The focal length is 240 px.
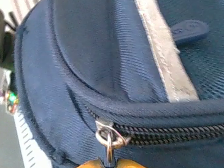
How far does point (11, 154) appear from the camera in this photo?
41.2cm

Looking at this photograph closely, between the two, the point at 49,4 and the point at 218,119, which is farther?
the point at 49,4

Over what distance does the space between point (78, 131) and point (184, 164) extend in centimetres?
5.0

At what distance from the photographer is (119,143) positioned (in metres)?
0.092

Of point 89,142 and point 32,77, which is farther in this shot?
point 32,77

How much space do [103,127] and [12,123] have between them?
1.285 feet

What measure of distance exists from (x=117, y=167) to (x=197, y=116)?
34 millimetres

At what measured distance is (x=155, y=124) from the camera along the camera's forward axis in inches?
3.47

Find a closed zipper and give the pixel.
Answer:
(184, 133)

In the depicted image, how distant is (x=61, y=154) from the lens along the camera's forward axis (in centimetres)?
12.1

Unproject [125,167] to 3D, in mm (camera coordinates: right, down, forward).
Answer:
(5, 29, 84)

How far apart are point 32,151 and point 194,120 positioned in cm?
34.9

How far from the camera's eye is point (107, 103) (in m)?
0.090

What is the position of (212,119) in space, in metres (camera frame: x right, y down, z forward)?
(0.036, 0.013, 0.088)

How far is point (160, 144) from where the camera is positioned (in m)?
0.097

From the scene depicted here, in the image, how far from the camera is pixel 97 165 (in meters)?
0.085

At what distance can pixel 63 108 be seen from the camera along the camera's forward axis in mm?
123

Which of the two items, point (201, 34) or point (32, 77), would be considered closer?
point (201, 34)
